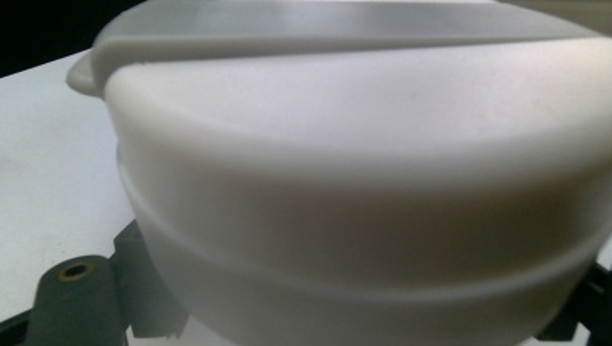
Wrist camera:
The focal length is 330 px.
Judge whether pixel column 139, row 319 lies more than 0.03m away from the camera. yes
Judge whether pixel column 152, row 290 lies more than 0.1m away from the camera. no
Judge whether pixel column 20, row 308 lies more than 0.3m away from the camera. no
Judge whether pixel column 101, row 244 lies more than 0.08m away from the camera. yes
Judge whether pixel column 143, row 248 lies more than 0.041m away from the camera. yes
